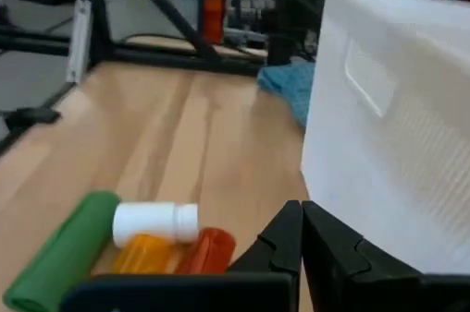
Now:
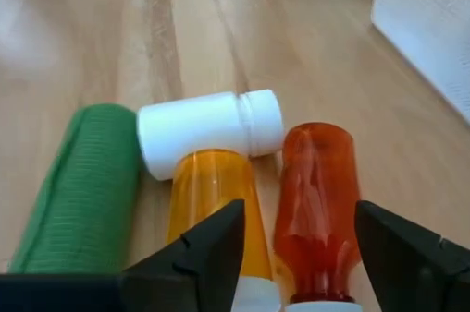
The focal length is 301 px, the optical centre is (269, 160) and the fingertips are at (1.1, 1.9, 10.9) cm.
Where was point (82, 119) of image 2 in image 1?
[87, 200]
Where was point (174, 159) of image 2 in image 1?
[129, 236]
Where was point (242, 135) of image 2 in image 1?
[173, 229]
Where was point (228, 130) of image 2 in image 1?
[165, 226]
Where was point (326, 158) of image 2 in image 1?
[216, 249]
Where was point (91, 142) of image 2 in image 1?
[86, 215]
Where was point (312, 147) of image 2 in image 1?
[209, 242]
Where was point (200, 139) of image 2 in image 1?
[147, 228]
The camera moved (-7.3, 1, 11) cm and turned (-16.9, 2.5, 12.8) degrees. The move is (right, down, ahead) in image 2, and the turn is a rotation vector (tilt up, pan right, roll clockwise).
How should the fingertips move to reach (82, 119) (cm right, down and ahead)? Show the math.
Same point in image 1: (87, 200)
Lens distortion: small, but the parallax is too slight for a reliable depth
Estimated depth: about 13.5 cm
Right of the camera = (x - centre x) * depth / focal length = (82 - 269) * 13.5 / 301 = -8.4 cm
Down from the camera = (y - centre y) * depth / focal length = (119 - 160) * 13.5 / 301 = -1.8 cm
From the fingertips = (right, down, depth) - fingertips = (-8.4, -1.8, 13.5) - (1.1, 1.9, 10.9) = (-9.5, -3.7, 2.6) cm
Between the fingers? no
